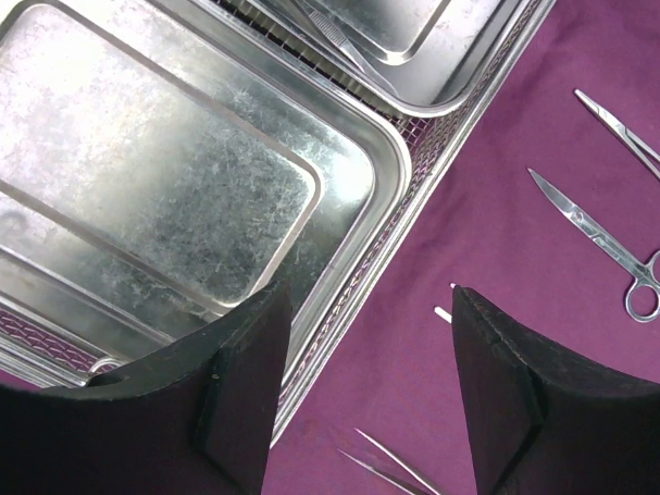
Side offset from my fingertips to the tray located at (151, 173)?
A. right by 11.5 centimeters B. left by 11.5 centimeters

B

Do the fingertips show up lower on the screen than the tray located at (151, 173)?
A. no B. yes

B

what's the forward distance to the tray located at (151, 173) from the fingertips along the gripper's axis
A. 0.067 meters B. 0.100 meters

B

